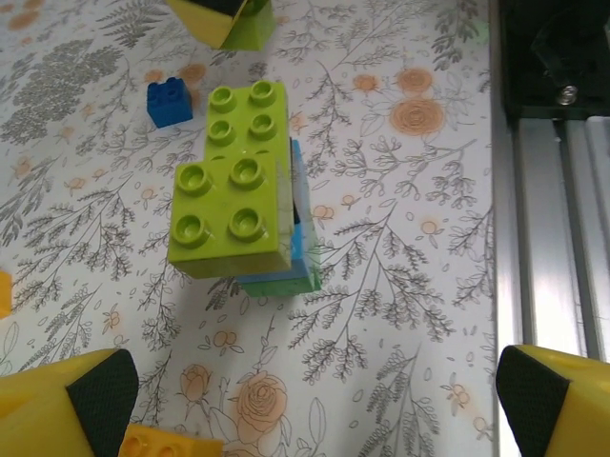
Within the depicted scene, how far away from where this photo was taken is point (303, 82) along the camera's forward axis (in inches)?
12.45

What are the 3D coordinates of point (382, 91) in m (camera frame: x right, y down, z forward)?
(0.059, -0.110, 0.296)

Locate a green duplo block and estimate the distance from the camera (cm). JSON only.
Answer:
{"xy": [233, 205], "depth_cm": 10.8}

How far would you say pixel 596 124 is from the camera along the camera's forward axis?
247 mm

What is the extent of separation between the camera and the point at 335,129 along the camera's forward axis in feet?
0.929

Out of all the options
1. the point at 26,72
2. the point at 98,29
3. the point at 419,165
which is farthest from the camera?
the point at 98,29

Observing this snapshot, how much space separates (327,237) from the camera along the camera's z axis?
0.776 feet

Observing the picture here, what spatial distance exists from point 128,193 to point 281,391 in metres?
0.187

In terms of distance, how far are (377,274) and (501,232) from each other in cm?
7.8

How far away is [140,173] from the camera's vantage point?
29.0 centimetres

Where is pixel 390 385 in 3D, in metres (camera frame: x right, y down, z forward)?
(0.042, 0.079, 0.187)

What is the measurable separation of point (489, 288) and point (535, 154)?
10.4 cm

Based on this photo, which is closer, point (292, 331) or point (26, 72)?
point (292, 331)

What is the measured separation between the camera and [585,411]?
0.065 m

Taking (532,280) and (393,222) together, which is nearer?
(532,280)

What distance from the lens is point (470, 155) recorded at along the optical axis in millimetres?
252

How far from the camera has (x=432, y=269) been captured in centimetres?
21.5

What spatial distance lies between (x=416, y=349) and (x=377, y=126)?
0.164 meters
